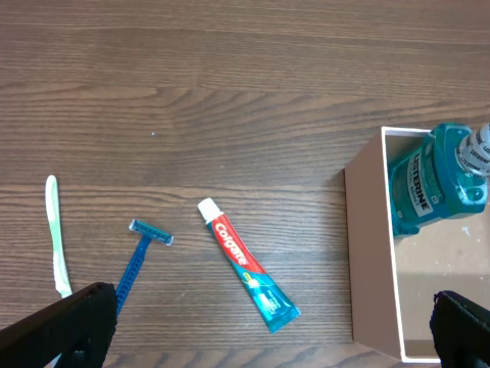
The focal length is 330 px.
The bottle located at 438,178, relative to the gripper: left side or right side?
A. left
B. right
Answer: B
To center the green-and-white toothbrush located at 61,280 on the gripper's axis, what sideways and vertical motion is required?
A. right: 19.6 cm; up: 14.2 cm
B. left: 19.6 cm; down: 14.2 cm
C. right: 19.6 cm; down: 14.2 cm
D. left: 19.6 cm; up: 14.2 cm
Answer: B
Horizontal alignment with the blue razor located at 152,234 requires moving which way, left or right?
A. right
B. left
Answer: B
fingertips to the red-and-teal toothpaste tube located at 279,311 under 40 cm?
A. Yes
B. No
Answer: A
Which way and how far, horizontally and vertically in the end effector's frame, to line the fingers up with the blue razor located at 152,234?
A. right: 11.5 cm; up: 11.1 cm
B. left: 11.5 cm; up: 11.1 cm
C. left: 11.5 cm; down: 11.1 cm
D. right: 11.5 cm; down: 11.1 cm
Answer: C
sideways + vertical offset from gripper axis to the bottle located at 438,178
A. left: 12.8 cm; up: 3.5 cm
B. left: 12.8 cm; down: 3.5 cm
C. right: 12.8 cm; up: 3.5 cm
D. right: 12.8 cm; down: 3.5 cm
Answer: D
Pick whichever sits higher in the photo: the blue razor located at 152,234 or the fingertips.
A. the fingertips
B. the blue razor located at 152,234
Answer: B
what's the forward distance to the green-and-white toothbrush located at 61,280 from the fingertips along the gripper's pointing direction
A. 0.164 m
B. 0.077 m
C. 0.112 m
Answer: A
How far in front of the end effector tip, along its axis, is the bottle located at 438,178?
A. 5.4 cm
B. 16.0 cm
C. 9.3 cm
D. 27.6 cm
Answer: B
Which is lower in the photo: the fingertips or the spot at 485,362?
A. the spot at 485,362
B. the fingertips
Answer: A
